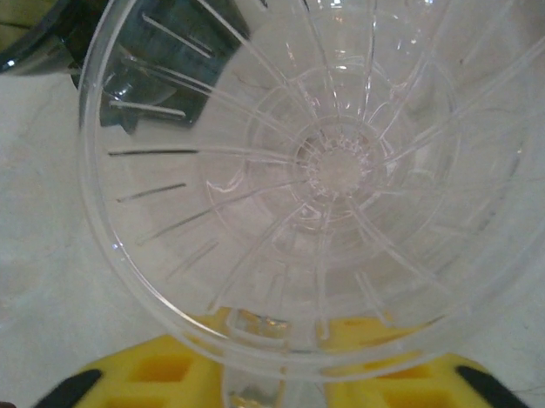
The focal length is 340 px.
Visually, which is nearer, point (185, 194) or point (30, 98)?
point (185, 194)

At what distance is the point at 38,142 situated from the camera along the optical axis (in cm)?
20.5

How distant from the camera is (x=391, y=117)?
0.14 m

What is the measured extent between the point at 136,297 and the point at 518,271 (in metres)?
0.17

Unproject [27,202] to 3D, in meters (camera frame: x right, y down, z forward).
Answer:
(-0.148, -0.001, 0.204)

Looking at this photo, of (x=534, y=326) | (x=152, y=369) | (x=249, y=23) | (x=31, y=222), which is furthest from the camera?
(x=31, y=222)

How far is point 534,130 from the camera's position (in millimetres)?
123

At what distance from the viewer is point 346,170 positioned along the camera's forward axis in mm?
142

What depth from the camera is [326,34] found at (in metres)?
0.15

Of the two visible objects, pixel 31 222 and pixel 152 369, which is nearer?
pixel 152 369

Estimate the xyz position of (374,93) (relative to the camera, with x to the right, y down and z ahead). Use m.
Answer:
(0.042, -0.046, 0.141)

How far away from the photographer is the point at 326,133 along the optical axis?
146 mm

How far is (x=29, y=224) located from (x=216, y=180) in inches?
5.06

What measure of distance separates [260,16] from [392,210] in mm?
108

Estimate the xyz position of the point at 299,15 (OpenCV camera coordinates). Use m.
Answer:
(0.013, -0.086, 0.155)

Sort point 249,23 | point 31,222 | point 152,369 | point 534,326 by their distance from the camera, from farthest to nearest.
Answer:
point 31,222 > point 249,23 > point 534,326 > point 152,369

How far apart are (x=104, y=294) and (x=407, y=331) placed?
14.8 centimetres

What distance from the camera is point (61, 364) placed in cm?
18.4

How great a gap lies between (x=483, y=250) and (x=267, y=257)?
84mm

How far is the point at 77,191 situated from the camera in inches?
7.54

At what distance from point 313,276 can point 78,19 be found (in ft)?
0.39

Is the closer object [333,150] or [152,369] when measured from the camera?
[152,369]

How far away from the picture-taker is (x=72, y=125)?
7.77 inches
